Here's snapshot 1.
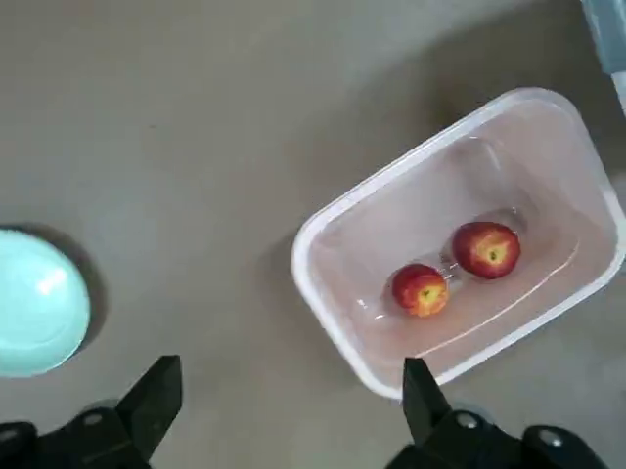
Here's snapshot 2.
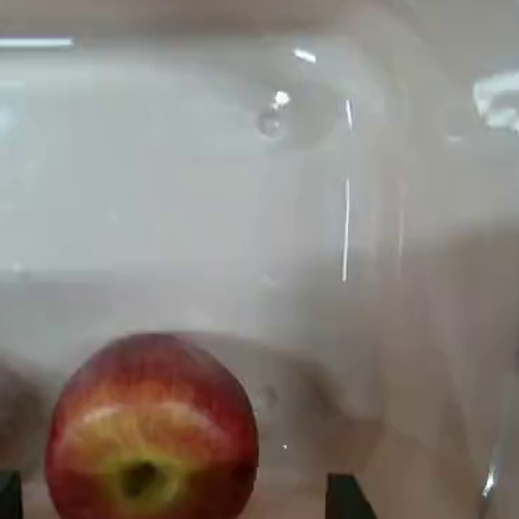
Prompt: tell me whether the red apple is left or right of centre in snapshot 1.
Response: right

